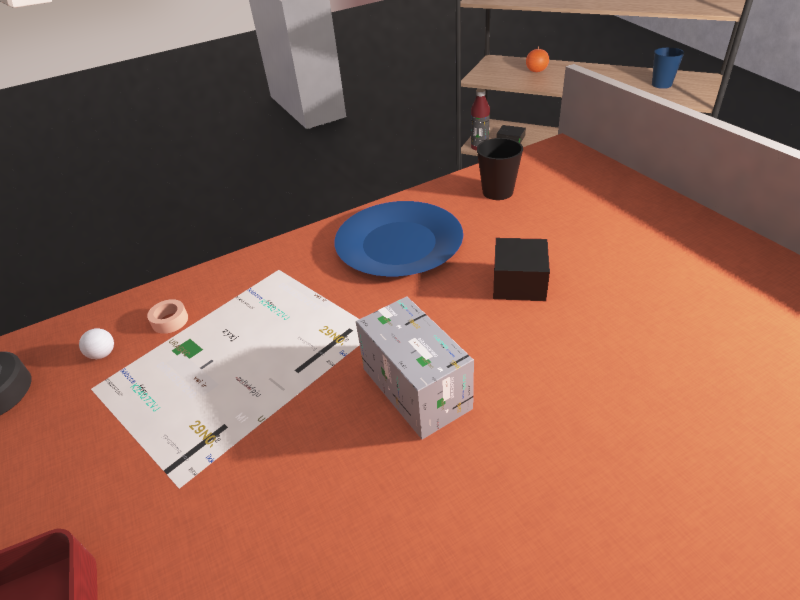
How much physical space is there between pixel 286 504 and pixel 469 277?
1.314 feet

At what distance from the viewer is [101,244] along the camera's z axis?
2.44 m

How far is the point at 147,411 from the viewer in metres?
0.67

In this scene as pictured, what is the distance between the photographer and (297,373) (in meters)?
0.70

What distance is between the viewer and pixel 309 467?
1.961 feet

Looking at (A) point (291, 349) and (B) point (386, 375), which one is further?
(A) point (291, 349)

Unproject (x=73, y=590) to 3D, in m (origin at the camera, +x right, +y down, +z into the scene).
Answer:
(-0.272, 0.242, 0.472)

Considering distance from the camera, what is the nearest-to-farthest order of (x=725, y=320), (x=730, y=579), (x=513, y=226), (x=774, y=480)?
(x=730, y=579) → (x=774, y=480) → (x=725, y=320) → (x=513, y=226)

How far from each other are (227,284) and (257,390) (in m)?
0.22

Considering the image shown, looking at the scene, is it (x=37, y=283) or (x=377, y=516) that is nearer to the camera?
(x=377, y=516)

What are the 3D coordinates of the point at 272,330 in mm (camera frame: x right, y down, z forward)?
(-170, 41, 759)

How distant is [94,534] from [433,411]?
357 mm

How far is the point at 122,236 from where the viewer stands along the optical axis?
247.6 cm

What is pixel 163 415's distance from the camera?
665 millimetres

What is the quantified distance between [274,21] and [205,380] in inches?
107.68

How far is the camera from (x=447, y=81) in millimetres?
3522

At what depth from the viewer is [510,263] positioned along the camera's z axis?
0.74 metres
